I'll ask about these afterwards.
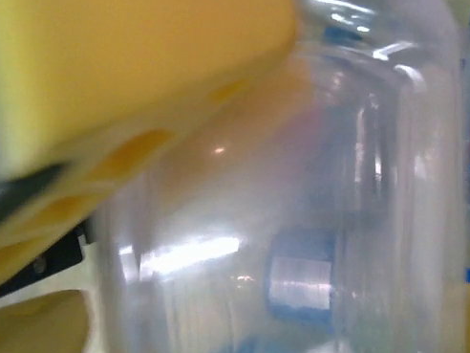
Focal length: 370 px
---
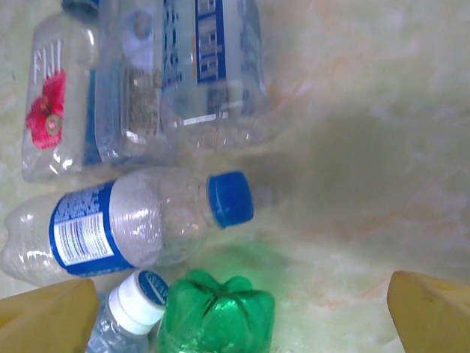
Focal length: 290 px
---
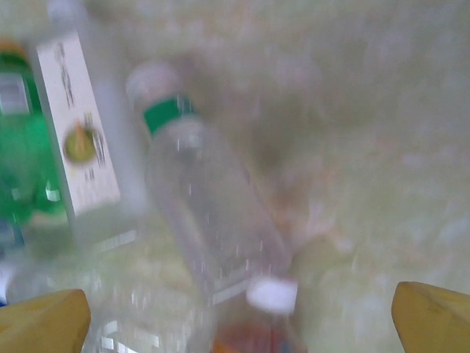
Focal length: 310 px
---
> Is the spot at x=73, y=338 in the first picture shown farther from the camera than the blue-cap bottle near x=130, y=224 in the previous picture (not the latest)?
no
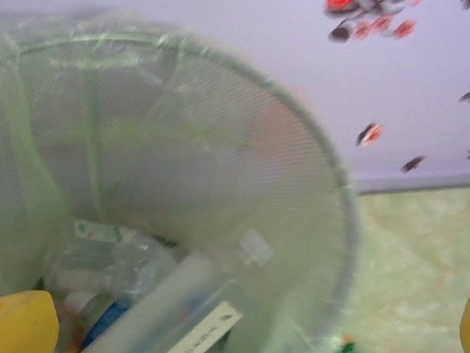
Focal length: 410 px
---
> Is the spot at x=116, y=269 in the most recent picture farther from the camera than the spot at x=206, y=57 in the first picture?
yes
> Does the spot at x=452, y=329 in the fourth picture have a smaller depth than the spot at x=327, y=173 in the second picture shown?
no
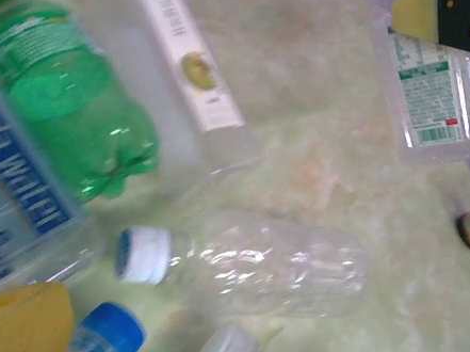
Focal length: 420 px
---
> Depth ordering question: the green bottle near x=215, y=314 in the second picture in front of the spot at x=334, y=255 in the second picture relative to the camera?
yes
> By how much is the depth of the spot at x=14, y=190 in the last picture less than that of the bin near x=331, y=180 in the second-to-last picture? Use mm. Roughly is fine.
73 mm
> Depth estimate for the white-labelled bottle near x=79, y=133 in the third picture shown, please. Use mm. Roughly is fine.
about 198 mm
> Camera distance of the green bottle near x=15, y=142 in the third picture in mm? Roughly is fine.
about 213 mm
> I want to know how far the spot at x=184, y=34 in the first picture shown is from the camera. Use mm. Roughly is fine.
about 42 mm
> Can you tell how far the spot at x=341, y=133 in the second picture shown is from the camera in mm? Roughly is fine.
about 180 mm
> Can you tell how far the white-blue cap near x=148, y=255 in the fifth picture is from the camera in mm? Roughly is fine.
about 223 mm
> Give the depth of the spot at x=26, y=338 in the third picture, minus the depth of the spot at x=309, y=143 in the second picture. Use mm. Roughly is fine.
-117 mm
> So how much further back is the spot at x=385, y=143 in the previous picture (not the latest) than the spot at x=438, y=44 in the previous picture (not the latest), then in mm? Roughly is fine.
about 141 mm
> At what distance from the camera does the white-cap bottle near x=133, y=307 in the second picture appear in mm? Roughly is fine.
about 154 mm
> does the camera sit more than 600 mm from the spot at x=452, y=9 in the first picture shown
no
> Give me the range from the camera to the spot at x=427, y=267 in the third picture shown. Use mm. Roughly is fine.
about 202 mm
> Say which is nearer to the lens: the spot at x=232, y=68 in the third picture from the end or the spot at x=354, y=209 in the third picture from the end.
the spot at x=354, y=209 in the third picture from the end
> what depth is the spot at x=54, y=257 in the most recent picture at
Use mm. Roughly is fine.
about 192 mm
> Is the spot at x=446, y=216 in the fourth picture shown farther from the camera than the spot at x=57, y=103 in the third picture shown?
yes
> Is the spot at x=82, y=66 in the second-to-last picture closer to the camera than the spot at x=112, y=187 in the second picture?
no
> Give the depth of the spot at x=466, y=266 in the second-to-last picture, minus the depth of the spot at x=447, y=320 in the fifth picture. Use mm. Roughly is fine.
205 mm
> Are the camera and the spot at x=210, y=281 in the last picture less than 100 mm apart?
no
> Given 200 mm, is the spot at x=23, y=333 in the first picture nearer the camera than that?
yes
